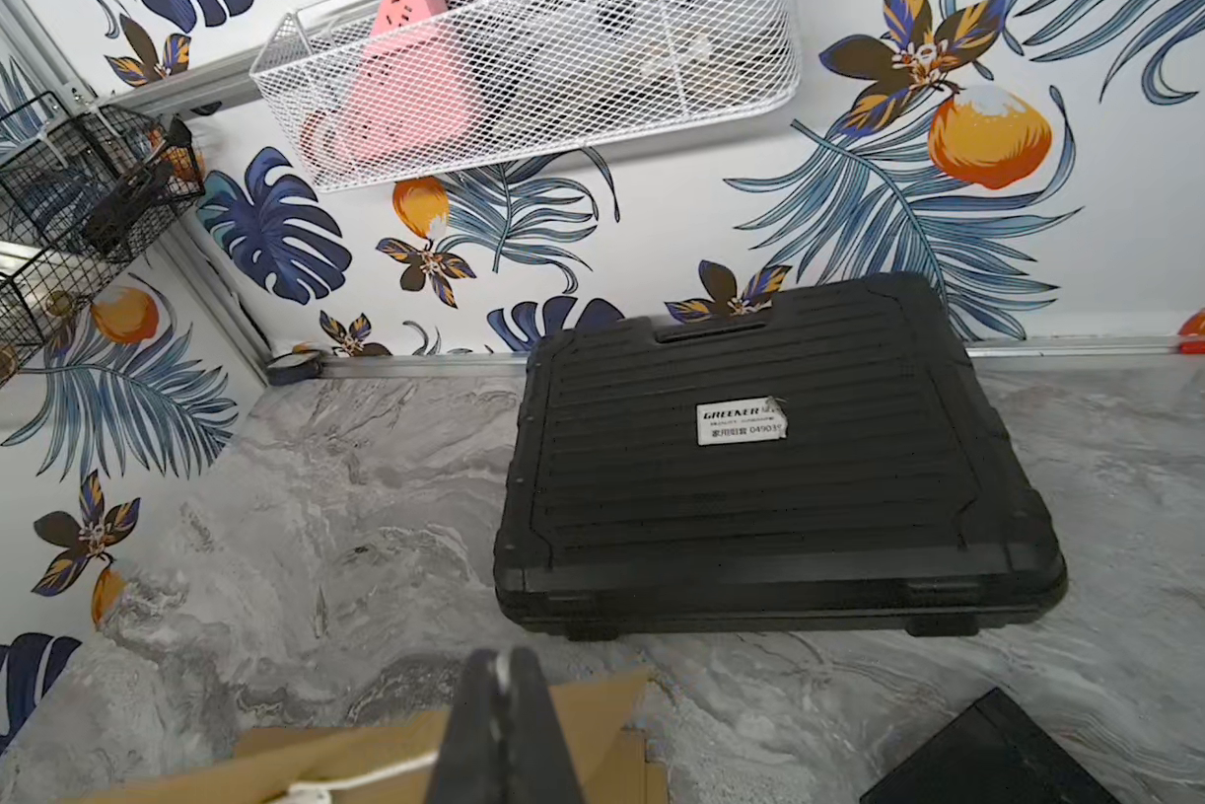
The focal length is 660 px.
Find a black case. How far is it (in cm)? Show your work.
Location: (875, 519)
Edge pixels: (512, 459), (1012, 453)
Size in the image = √((1012 − 512)² + (459 − 453)²) = 500 px
Actual size ≈ 36.6 cm
Distance = focal length × actual size ÷ size in the image = 660 × 36.6 ÷ 500 = 48.3 cm
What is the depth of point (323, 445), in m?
0.83
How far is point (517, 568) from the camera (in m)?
0.51
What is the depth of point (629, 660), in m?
0.51
